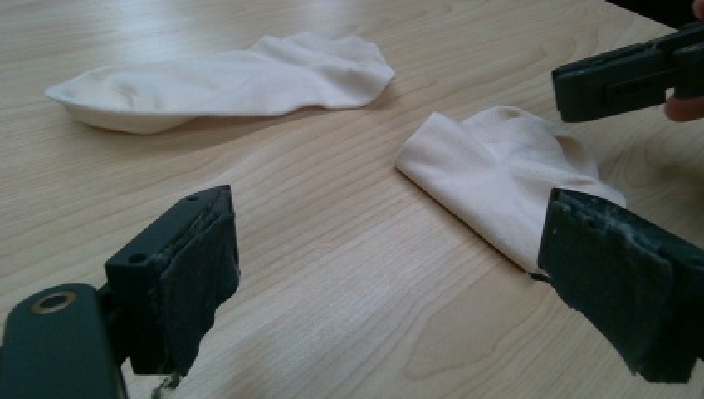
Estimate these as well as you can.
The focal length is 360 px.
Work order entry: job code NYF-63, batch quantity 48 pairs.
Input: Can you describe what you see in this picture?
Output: Two pale, sock-like pieces of fabric lie on a light wood-grain surface, with dark gripper jaws in the foreground and another dark gripper-like tool near some fingers at the upper right.
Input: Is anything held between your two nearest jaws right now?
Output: No, the two nearest jaws are open with nothing gripped between them.
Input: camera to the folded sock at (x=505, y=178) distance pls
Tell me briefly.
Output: The depth is 17.6 cm.
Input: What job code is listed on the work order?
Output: The job code listed is NYF-63.
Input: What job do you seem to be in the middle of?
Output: Handling or folding socks
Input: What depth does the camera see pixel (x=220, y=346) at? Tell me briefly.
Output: Roughly 12.0 cm.
